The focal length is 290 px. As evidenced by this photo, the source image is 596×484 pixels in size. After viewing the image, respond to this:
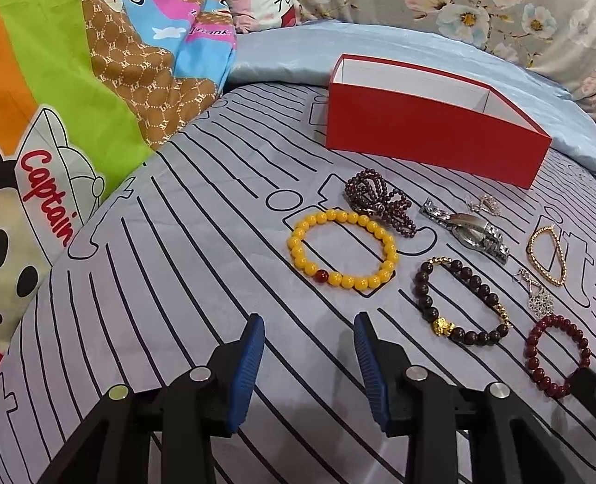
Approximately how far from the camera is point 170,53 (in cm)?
33.5

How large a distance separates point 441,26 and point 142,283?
4.191 feet

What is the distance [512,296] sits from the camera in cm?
14.7

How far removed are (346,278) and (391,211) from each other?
0.205ft

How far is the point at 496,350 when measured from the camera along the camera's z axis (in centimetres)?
12.4

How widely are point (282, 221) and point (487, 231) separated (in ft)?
0.47

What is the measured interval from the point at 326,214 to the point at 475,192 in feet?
0.47

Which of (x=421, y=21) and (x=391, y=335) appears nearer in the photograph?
(x=391, y=335)

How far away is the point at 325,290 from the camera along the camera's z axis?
15.5 centimetres

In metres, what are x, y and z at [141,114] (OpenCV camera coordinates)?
(-0.207, -0.167, 0.306)

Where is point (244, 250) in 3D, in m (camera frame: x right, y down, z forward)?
(-0.033, 0.005, 0.172)

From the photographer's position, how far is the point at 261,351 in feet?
0.37

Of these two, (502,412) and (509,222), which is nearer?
(502,412)

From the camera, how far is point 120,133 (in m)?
0.25

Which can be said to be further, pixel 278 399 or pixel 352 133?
pixel 352 133

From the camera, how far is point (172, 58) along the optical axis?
342 millimetres

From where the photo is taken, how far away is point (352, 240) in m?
0.18

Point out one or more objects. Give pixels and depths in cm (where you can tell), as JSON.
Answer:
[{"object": "silver watch", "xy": [474, 230], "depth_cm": 17.5}, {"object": "striped bedsheet", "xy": [178, 241], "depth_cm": 17.7}, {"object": "yellow bead bracelet", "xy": [344, 251]}, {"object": "dark bead bracelet", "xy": [462, 301]}, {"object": "red box", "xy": [428, 139], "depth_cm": 22.8}, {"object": "cartoon monkey blanket", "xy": [30, 153]}]
